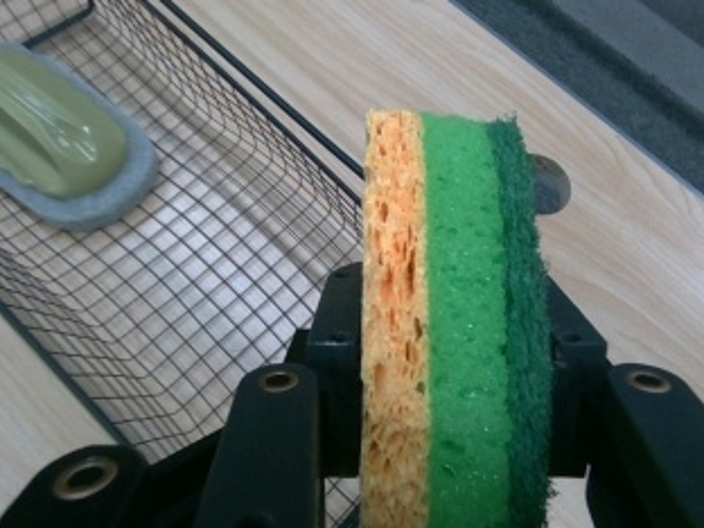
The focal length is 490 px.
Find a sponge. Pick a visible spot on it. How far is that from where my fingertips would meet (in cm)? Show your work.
Where the fingertips would meet: at (432, 299), depth ≈ 11.2 cm
Sponge: at (456, 355), depth ≈ 6.8 cm
Forward = object depth − fingertip depth = 6.8 − 11.2 = -4.4 cm
Right of the fingertips ≈ 0.0 cm
Down from the fingertips ≈ 0.5 cm
Straight-line distance = √(forward² + right² + down²) = √((-4.4)² + 0.0² + 0.5²) = 4.4 cm
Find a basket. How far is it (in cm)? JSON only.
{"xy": [156, 303], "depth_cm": 28.4}
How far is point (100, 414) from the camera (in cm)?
18.8
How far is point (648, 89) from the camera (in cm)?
124.0
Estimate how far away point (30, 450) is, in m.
0.250
